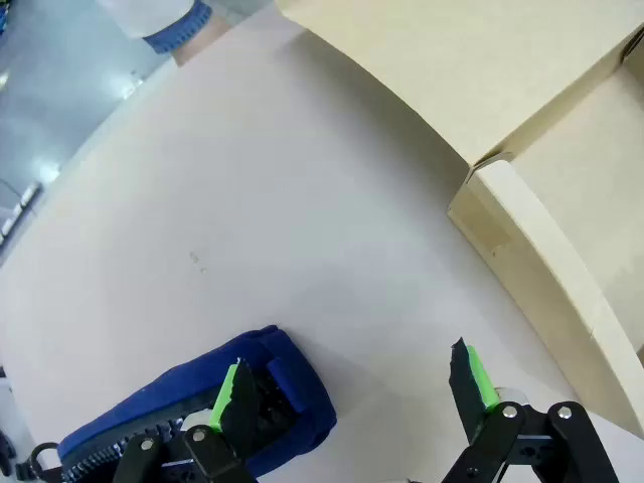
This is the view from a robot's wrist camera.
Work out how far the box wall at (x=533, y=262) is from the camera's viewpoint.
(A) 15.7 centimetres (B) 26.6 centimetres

A

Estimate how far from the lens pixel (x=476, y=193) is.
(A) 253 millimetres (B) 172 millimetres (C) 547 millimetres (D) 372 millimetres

B

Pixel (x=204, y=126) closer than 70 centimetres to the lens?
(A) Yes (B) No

A

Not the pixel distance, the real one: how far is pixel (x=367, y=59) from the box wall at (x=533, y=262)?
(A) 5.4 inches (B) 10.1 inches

A

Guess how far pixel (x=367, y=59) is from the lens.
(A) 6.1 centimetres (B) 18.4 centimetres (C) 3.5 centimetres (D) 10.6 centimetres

B

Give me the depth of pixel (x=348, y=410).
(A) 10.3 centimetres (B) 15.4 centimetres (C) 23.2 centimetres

C

